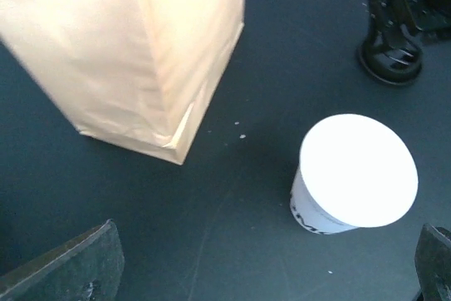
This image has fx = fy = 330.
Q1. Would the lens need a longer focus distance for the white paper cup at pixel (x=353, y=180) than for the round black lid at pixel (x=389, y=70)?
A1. No

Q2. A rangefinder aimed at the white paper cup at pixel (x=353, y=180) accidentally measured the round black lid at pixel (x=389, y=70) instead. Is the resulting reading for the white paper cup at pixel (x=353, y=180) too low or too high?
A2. Too high

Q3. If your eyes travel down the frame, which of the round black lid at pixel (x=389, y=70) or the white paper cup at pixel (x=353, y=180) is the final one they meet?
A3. The white paper cup

